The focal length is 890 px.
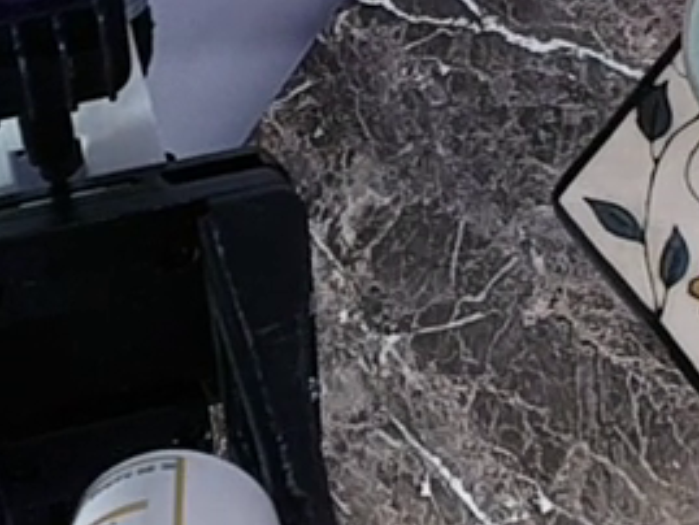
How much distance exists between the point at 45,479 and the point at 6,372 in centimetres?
2.6

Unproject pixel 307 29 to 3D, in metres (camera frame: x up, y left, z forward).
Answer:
(0.180, 0.030, 0.678)

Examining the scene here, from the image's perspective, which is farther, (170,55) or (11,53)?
(170,55)

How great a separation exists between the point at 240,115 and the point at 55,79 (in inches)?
21.70

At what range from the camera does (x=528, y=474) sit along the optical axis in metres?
0.42

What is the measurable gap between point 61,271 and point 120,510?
0.07 meters

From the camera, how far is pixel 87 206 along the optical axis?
17.2cm

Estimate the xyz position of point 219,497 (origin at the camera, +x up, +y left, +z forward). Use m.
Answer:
(-0.032, 0.017, 0.118)

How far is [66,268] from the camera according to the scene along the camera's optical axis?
16.7 cm

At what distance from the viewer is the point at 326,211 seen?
22.56 inches

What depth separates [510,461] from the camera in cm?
42.8

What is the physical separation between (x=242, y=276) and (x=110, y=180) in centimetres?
4.7

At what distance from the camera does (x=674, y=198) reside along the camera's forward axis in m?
0.40

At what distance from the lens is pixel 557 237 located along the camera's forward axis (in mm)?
452

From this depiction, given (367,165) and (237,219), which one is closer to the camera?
(237,219)

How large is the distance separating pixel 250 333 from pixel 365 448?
1.164 ft

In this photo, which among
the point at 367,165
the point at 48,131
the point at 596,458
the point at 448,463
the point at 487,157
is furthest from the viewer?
the point at 367,165

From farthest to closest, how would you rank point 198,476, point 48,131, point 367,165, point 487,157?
point 367,165, point 487,157, point 48,131, point 198,476

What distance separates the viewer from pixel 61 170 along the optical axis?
17.9 centimetres

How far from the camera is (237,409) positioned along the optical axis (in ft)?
0.48

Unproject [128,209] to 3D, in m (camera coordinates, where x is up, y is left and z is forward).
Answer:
(0.010, 0.043, 0.169)

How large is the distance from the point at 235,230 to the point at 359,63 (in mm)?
448

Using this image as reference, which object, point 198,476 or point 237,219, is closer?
point 198,476
